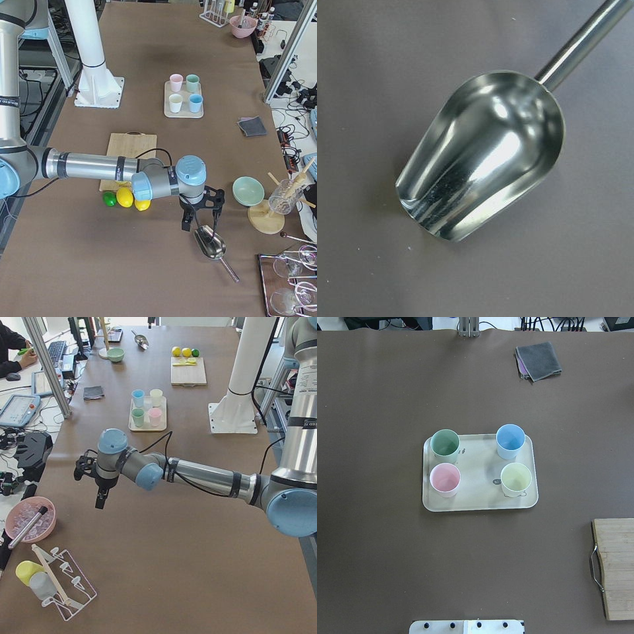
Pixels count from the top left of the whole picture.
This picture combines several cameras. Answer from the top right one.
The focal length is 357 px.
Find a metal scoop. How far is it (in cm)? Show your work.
Position in the image: (485, 157)
Edges: (482, 75), (563, 139)
Apparent span = √((563 - 482)² + (139 - 75)²) = 103 px
True span ≈ 8.2 cm
Depth = focal length · true span / apparent span = 357 · 8.2 / 103 = 28.4 cm
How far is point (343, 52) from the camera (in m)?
0.327
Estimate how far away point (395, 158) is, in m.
0.316
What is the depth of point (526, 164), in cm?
29.0
